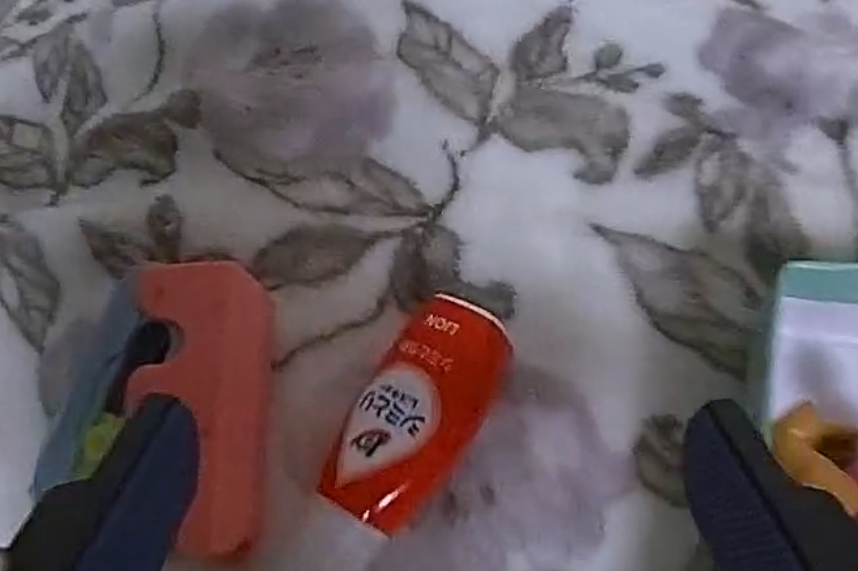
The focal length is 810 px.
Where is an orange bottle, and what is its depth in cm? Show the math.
Pixel: (421, 409)
Edge pixels: (343, 428), (438, 488)
Size in the image = √((438 - 343)² + (488 - 428)²) = 112 px
True size ≈ 2.4 cm
Depth = focal length × true size / size in the image = 810 × 2.4 / 112 = 17.4 cm
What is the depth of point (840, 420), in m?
0.166
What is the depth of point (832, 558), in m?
0.074
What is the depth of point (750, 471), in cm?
9.1
